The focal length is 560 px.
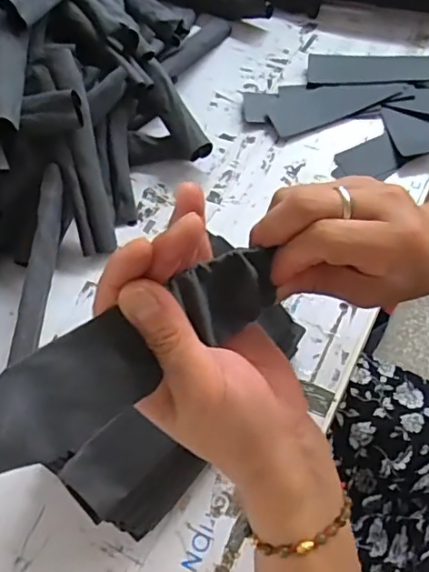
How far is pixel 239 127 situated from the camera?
0.618 m

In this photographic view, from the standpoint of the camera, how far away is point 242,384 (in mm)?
263

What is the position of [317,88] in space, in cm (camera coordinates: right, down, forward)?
(11.8, -22.6, 62.7)

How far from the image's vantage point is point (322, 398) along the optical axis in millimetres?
452

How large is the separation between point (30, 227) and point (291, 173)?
26.3 centimetres

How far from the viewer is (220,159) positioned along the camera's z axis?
0.600 m

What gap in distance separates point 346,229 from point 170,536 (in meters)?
0.277

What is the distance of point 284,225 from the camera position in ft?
0.887

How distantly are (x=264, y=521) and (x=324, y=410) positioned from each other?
17.7 centimetres

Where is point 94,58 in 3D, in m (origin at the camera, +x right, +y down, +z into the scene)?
(-0.122, -0.234, 0.576)

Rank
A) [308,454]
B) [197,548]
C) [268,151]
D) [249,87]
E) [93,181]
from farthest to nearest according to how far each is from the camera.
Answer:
[249,87]
[268,151]
[93,181]
[197,548]
[308,454]

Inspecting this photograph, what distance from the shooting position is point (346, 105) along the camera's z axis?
0.604m

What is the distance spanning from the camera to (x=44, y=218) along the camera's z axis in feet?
1.665

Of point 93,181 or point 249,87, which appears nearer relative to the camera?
point 93,181

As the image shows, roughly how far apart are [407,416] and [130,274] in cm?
44.1

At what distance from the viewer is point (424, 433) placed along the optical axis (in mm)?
581

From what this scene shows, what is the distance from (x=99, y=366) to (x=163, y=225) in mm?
324

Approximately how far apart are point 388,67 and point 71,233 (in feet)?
1.306

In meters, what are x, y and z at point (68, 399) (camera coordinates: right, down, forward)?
(-0.062, 0.048, 0.248)

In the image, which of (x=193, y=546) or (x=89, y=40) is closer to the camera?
(x=193, y=546)

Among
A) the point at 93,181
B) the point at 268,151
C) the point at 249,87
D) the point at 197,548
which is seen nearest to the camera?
the point at 197,548

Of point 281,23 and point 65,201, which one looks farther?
point 281,23

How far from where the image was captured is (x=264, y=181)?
0.577 metres
